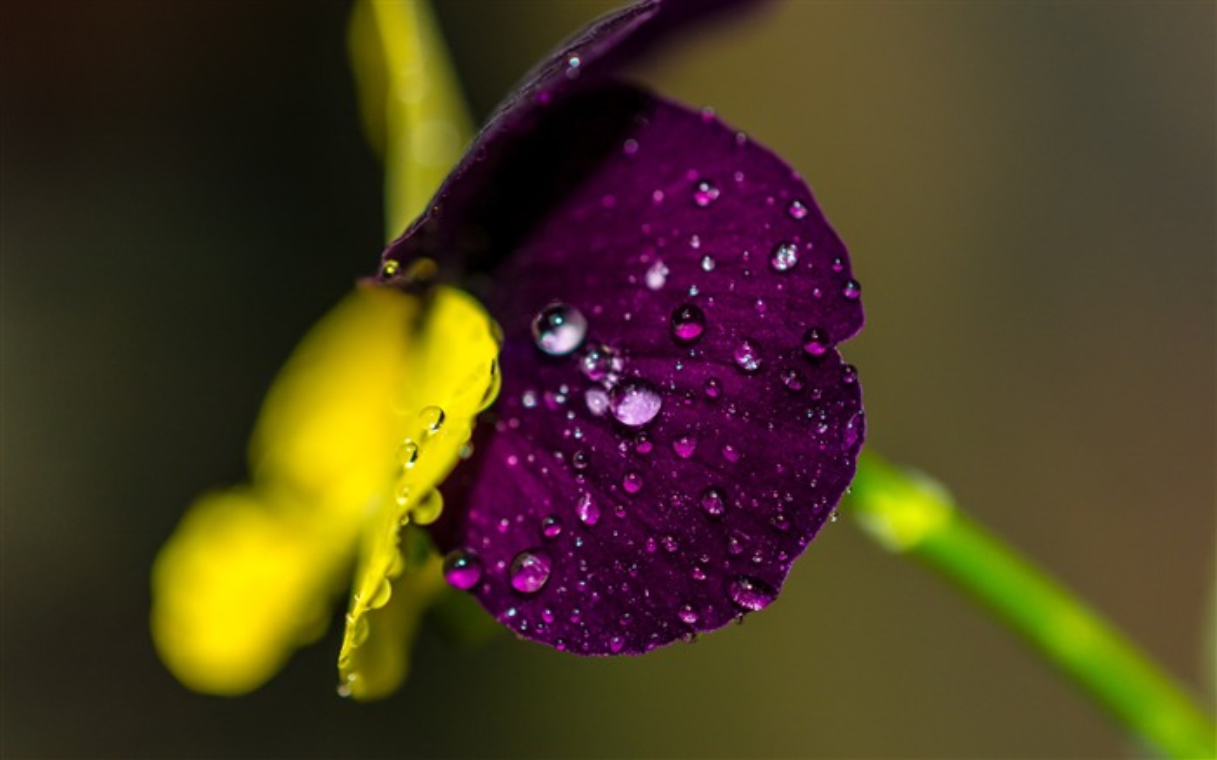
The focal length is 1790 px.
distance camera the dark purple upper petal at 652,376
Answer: 4.8 centimeters
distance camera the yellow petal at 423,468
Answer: 4.7 centimeters
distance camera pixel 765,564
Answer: 4.5 centimeters
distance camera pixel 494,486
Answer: 5.0 centimeters
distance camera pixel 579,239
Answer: 5.2 centimeters
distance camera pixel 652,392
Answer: 4.8 centimeters
